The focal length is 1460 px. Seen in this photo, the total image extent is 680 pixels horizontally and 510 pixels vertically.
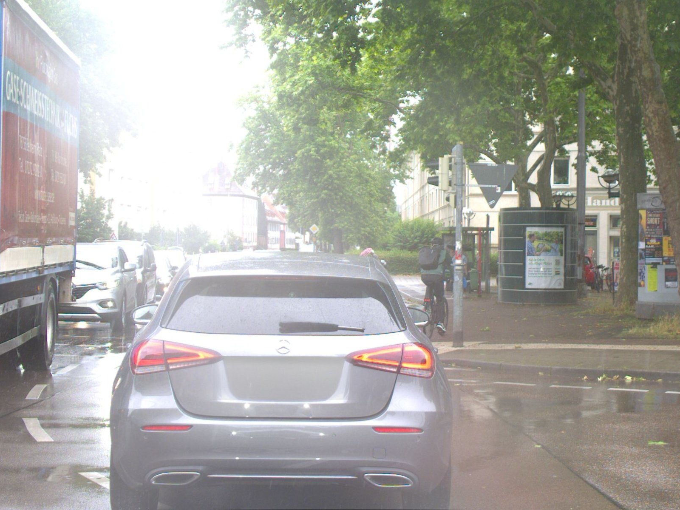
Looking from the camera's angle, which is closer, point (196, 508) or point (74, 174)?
point (196, 508)

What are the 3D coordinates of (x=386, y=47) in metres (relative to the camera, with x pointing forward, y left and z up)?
(51.99, -1.65, 7.35)

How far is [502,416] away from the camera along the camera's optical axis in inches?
275

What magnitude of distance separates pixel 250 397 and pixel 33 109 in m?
7.36

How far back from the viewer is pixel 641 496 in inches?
355

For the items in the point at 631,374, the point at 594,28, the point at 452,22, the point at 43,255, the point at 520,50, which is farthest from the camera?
the point at 520,50

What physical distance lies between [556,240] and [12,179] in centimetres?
2882

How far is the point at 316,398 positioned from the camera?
7.12m

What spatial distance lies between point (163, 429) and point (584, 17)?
28.2 meters

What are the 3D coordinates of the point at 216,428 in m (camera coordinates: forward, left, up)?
(6.92, 0.58, -0.82)

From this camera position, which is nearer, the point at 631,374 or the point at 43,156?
the point at 43,156

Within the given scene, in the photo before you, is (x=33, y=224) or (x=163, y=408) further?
(x=33, y=224)

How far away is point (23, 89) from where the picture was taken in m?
13.5

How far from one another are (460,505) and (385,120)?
46.3 metres

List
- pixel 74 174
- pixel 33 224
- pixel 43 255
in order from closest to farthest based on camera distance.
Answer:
pixel 33 224
pixel 43 255
pixel 74 174

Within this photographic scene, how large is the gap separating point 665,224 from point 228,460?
2578 cm

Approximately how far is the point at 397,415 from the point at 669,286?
83.2 ft

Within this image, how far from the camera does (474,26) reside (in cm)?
4102

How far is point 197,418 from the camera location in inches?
273

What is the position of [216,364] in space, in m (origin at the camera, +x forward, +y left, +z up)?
(6.90, 0.58, -0.52)

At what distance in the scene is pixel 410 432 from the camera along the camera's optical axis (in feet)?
22.8

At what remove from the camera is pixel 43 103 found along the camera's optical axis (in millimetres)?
13411

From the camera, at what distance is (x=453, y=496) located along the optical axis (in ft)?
22.7
